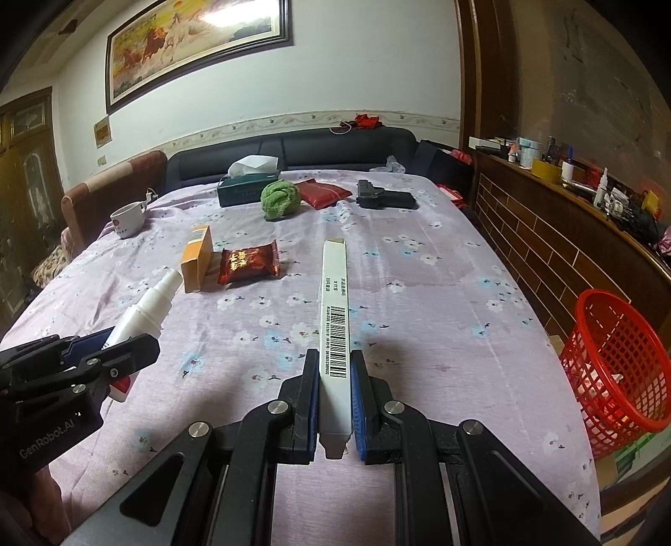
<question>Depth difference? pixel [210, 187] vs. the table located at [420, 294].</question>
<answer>14.5 inches</answer>
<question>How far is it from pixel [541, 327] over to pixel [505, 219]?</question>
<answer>30.4 inches</answer>
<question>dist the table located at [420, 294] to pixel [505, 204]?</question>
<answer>32.3 inches</answer>
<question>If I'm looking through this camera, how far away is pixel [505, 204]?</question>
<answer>30.2 inches</answer>
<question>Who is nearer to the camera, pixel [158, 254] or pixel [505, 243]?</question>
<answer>Pixel [158, 254]</answer>
